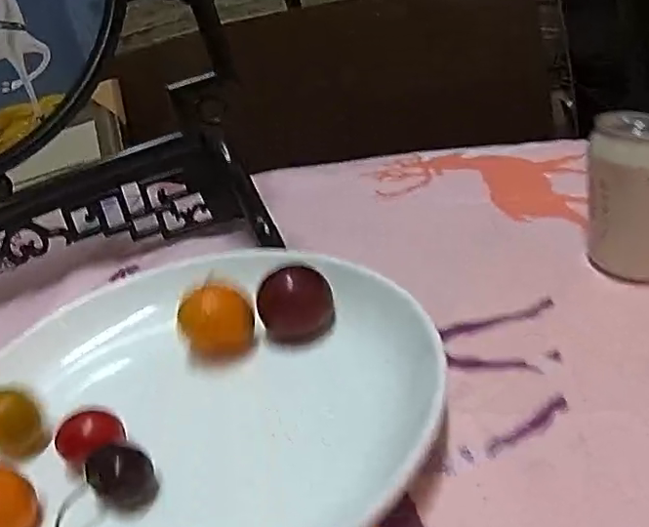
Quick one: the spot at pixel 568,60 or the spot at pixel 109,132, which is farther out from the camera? the spot at pixel 109,132
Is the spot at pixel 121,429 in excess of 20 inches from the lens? no
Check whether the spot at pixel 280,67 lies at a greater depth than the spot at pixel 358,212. yes
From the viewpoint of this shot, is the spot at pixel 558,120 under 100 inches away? yes
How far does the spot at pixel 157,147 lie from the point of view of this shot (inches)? 18.3 inches
